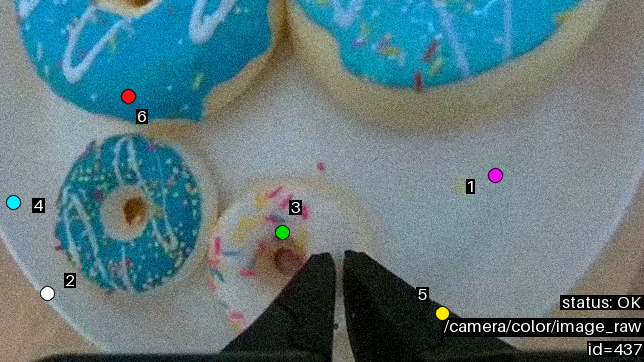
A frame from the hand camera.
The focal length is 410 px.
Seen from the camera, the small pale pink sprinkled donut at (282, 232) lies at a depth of 0.111 m.
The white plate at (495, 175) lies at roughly 0.117 m from the camera.
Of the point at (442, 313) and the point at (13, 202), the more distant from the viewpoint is the point at (13, 202).
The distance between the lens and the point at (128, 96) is 0.102 m.
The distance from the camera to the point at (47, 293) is 0.114 m.
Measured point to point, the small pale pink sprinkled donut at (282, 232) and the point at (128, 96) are 0.054 m apart.
